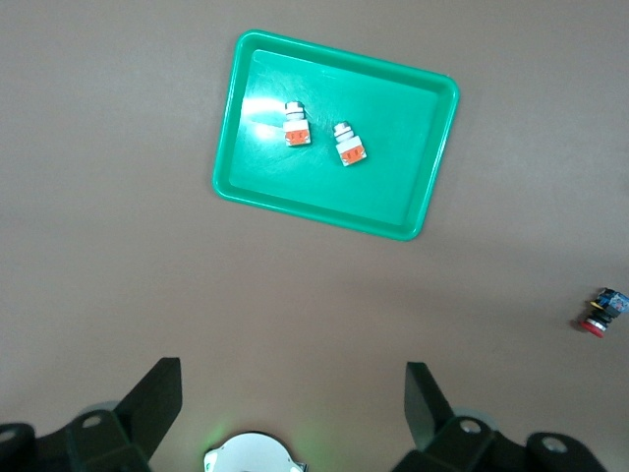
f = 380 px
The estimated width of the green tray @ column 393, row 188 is 13.3 in.
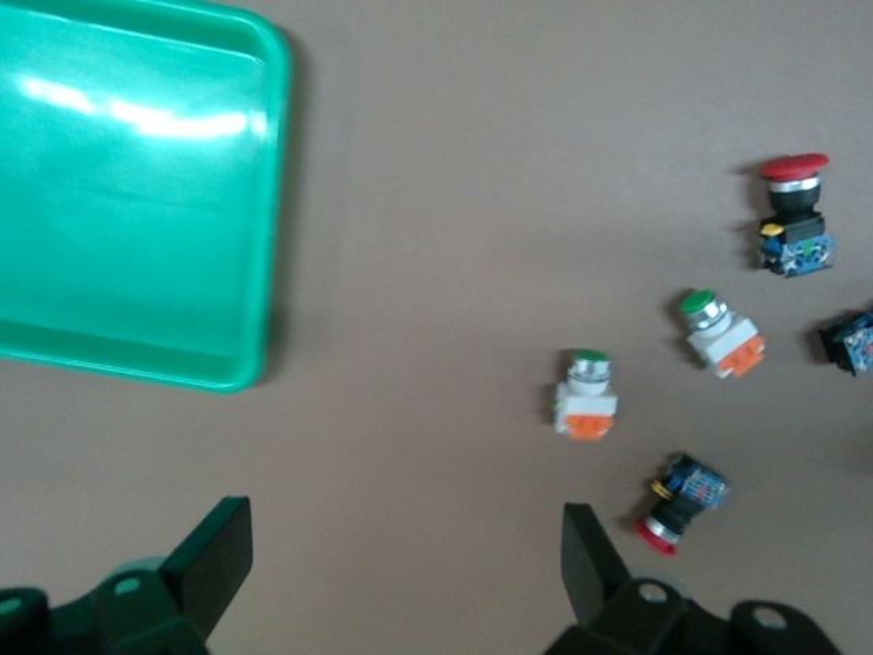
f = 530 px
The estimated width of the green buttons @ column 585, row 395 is 1.7 in.
